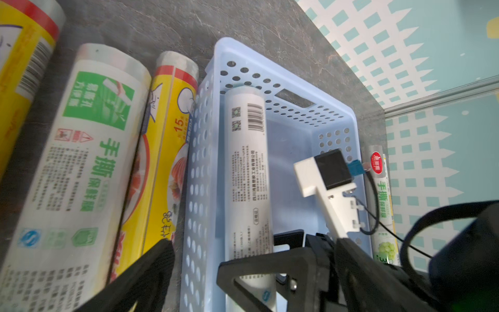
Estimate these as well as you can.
Estimate the camera's range to the basket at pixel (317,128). No need to be exact.
0.32 m.
Looking at the image, is the basket situated on the gripper's left or right?
Right.
